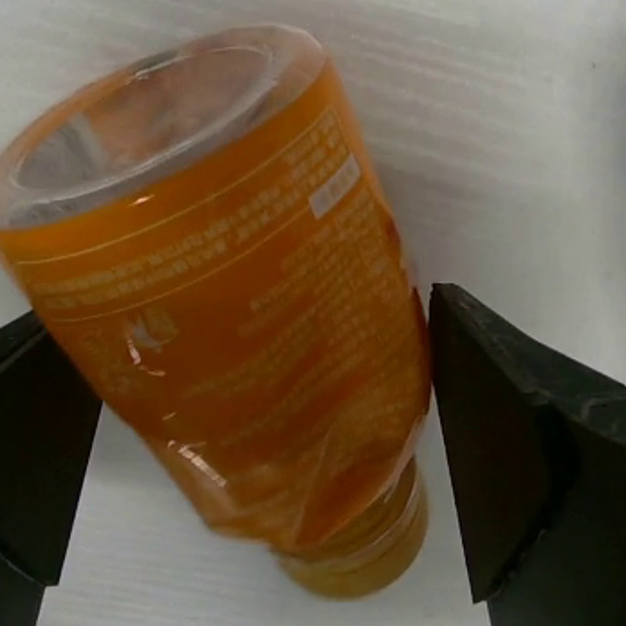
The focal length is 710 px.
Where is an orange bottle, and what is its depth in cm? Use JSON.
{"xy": [217, 305], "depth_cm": 9.9}
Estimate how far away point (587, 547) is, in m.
0.07
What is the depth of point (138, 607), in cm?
20.9
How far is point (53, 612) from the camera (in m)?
0.21
